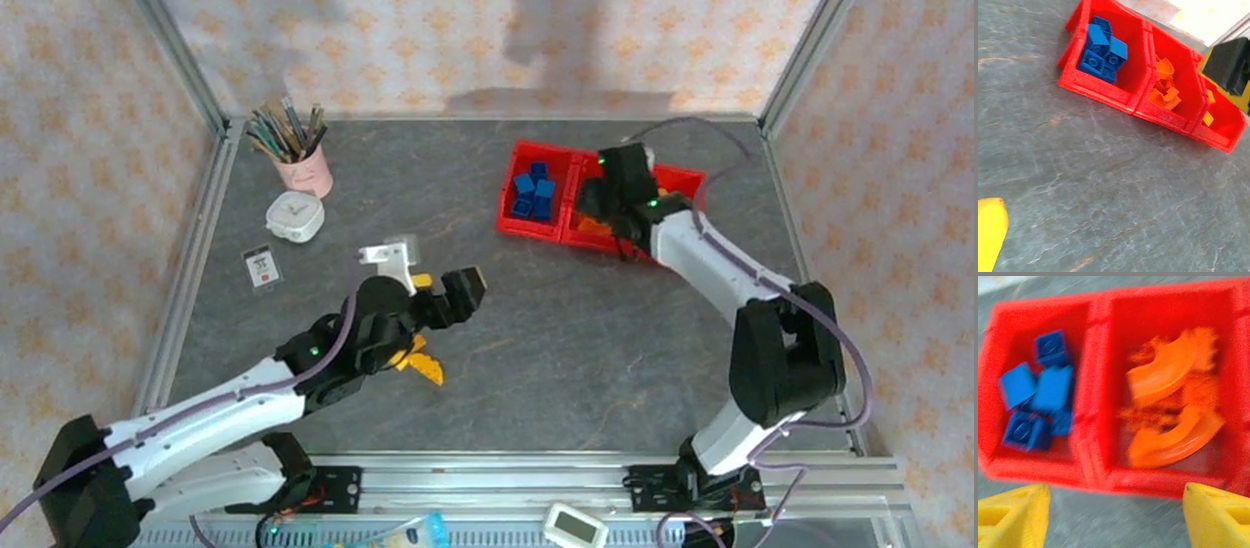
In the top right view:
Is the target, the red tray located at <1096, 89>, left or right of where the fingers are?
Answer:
Easy: left.
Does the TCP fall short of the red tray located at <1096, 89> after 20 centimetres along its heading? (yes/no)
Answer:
yes
